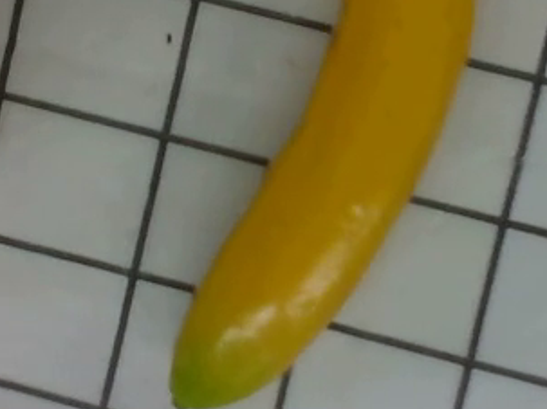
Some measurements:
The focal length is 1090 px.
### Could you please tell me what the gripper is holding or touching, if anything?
No gripper is visible in the photo, so nothing can be seen being held or touched by one.

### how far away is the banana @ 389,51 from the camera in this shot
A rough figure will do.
around 279 millimetres

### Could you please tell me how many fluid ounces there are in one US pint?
There are 16 US fluid ounces in one US pint.

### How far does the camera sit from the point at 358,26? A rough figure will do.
around 284 millimetres

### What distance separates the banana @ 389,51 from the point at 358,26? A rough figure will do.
around 12 millimetres

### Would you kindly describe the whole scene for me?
A yellow banana with a green tip lies across a whitish surface marked with a grid of dark lines. Its upper end runs out of the top of the picture, and light glints off its smooth skin. There is also a small dark mark on the surface towards the upper left.

